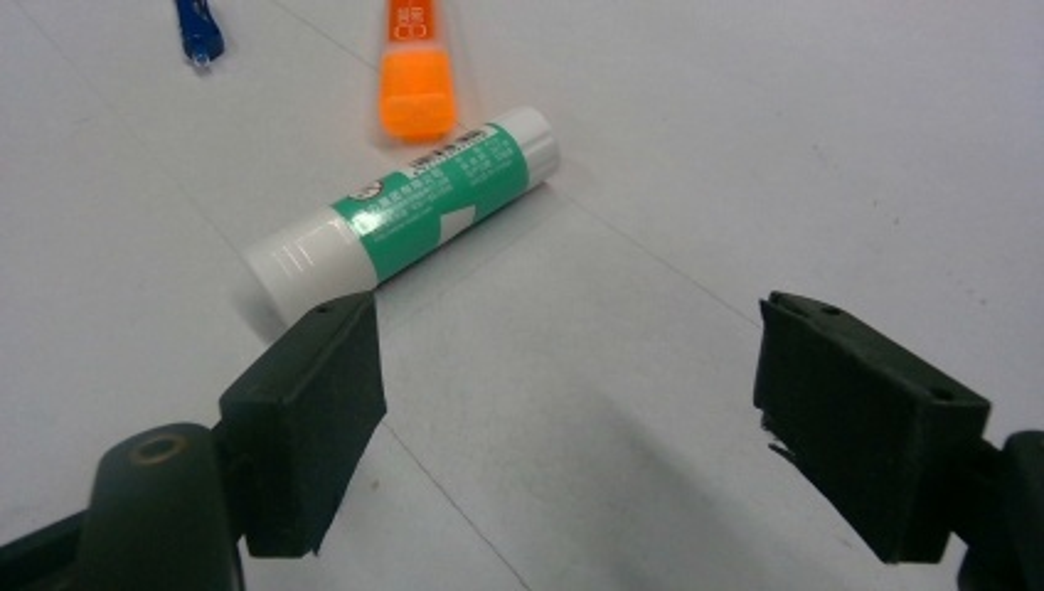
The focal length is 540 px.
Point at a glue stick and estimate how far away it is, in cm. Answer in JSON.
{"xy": [350, 245], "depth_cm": 14.0}
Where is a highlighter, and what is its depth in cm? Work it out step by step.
Position in the image: (414, 104)
Endpoints: (382, 71), (451, 71)
Span in the image = 451 - 382 = 69 px
Physical span ≈ 2.5 cm
Distance from the camera = focal length · physical span / span in the image = 540 · 2.5 / 69 = 19.6 cm
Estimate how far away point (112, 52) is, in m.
0.234
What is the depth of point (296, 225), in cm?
14.2
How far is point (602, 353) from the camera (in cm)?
14.6
